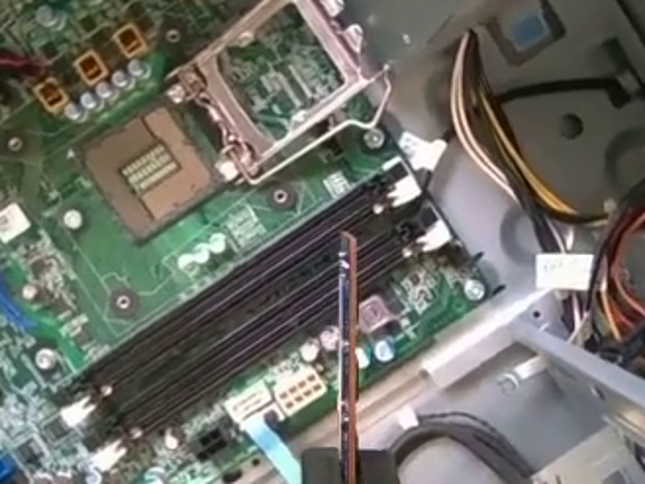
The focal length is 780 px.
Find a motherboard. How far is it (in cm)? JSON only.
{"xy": [49, 269], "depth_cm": 30.5}
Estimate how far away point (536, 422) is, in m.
0.325
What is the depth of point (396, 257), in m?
0.300
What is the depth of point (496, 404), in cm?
32.6
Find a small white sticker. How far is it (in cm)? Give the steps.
Position in the image: (559, 269)
Edge pixels: (536, 272), (591, 272)
Size in pixels = 591 - 536 = 55 px
Real size ~ 1.9 cm
Depth = focal length * real size / size in pixels = 780 * 1.9 / 55 = 26.9 cm
